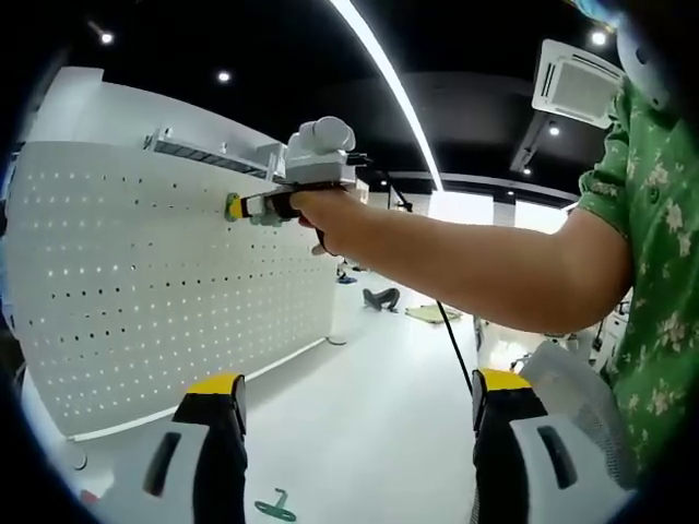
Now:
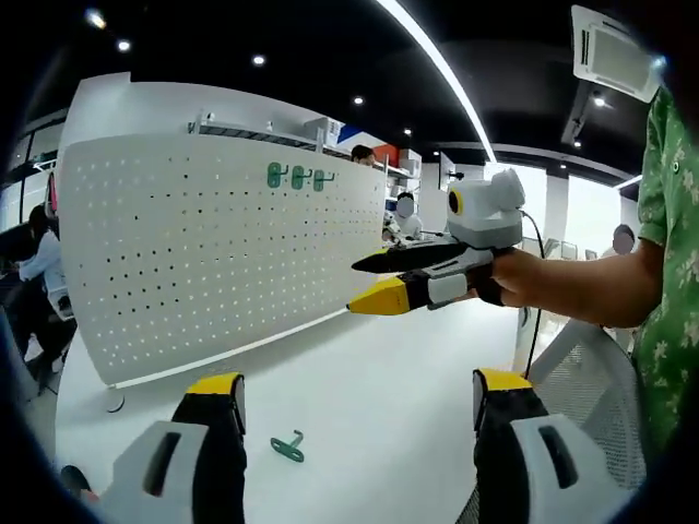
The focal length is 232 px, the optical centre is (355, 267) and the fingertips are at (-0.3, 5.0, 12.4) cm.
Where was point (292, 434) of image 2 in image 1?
[275, 493]
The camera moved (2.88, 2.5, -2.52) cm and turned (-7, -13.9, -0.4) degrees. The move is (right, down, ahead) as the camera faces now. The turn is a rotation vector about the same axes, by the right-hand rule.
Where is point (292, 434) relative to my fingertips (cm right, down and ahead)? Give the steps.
Match in image 1: (275, 493)
Lens distortion: too large to triangulate
Depth by eye ≈ 22.7 cm
Right of the camera ≈ -7.9 cm
Down from the camera ≈ 20.9 cm
From the fingertips = (right, down, depth) − fingertips = (-7.9, 20.9, 22.7) − (-0.3, 5.0, 12.4) = (-7.6, 15.9, 10.3) cm
Between the fingers? no
